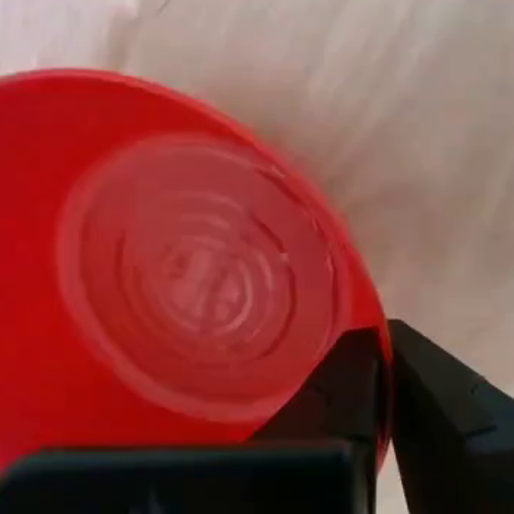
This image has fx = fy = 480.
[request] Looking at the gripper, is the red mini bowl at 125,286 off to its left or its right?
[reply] That's left.
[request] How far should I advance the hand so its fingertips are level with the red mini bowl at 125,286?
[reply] The red mini bowl at 125,286 is 28 millimetres ahead.
